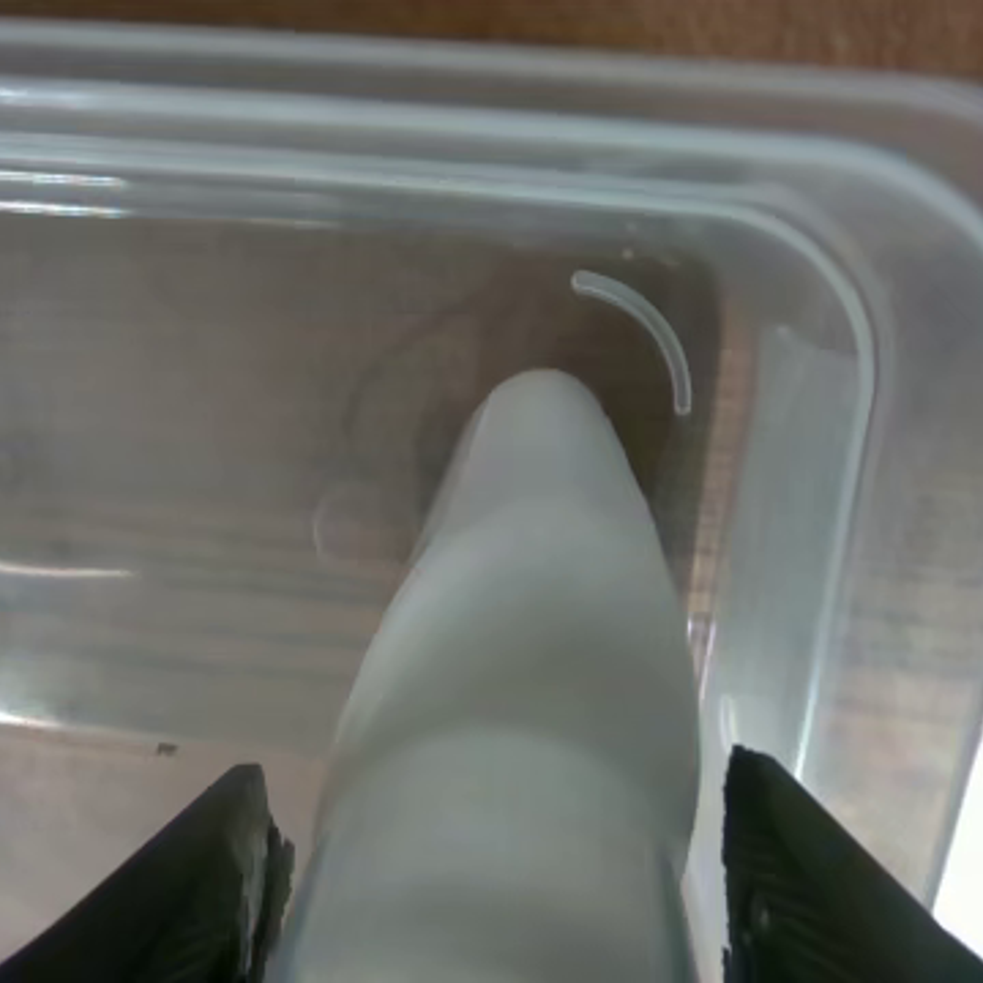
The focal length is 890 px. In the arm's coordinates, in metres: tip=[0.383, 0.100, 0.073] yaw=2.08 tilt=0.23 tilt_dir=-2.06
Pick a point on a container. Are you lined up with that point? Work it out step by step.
Container: pixel (77, 298)
Where the gripper would land: (516, 567)
Error right in the image ≈ -0.086 m
Error up in the image ≈ 0.051 m
Image right, in the arm's axes = (cos(yaw), sin(yaw)) = (cos(2.08), sin(2.08)) = (-0.487, 0.873)
Image up, in the arm's axes = (-sin(yaw), cos(yaw)) = (-0.873, -0.487)
Move = error right * image right + error up * image up = -0.086 * (-0.487, 0.873) + 0.051 * (-0.873, -0.487) = (-0.003, -0.100) m
Goal = tip + move = (0.383, 0.100) + (-0.003, -0.100) = (0.380, 0.000) m
Distance to move = sqrt((-0.003)^2 + (-0.100)^2) = 0.100 m
Lined up (within 0.02 m)? 0.100 >= 0.02, so no
